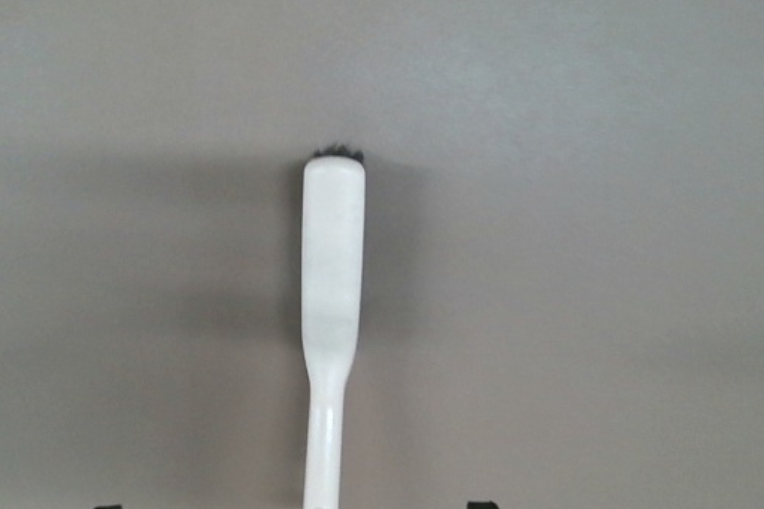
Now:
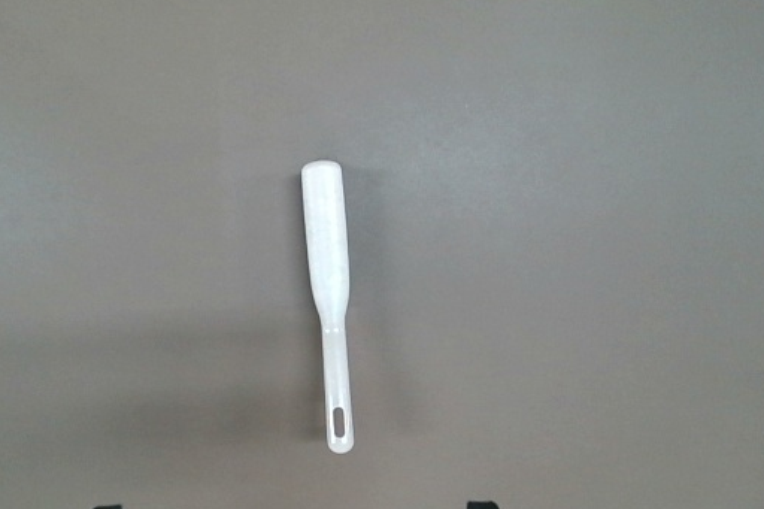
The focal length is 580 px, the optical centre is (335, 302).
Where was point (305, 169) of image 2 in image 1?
[310, 167]
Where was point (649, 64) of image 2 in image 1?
out of view
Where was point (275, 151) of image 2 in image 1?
[271, 123]
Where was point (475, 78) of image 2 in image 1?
[595, 41]
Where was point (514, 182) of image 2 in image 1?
[623, 212]
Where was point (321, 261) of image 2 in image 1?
[320, 305]
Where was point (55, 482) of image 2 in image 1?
out of view
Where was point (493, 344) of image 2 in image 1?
[547, 427]
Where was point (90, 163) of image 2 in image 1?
[2, 111]
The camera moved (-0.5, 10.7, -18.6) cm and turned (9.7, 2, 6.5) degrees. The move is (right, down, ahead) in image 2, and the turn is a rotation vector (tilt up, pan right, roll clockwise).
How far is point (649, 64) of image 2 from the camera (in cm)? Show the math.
Match in image 1: out of view, so can't triangulate
Depth by eye ≈ 57.1 cm
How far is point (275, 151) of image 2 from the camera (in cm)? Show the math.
Match in image 1: (271, 123)
Lens distortion: small
Corrected for the turn = (271, 123) rotated by (-9.7, -2, -6.5) degrees = (239, 234)
Parallax in y = 234 − 151 = 83 px
Pixels from centre = 234 − 302 = -68 px
Depth = (focal length × move down − pixels from centre × move ahead) ÷ parallax = (580 × 10.7 − (-68) × (-18.6)) ÷ 83 = (6206 − 1264.8) ÷ 83 = 4941.2 ÷ 83 = 59.5 cm
